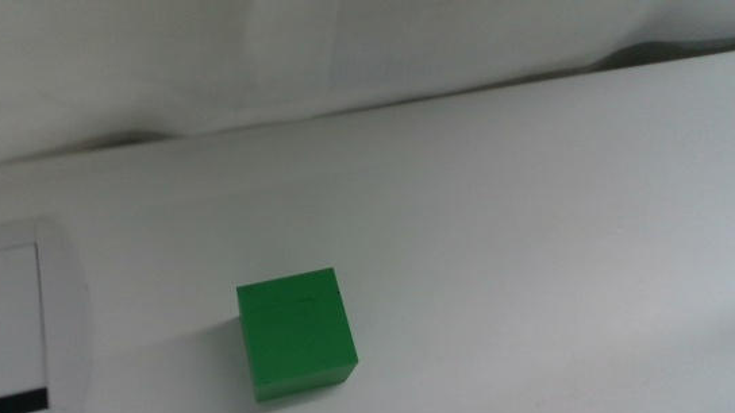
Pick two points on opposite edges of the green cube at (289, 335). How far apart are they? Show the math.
True span ≈ 5.0 cm
Edges: (246, 344), (348, 323)
Span in the image = √((348 - 246)² + (344 - 323)²) = 104 px
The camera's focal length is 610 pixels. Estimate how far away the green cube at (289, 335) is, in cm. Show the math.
Depth = focal length · true span / span in the image = 610 · 5.0 / 104 = 29.3 cm
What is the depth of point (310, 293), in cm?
30.3
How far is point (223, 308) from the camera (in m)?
0.35
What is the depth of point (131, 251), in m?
0.36
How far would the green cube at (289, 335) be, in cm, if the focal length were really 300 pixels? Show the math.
Depth = focal length · true span / span in the image = 300 · 5.0 / 104 = 14.4 cm
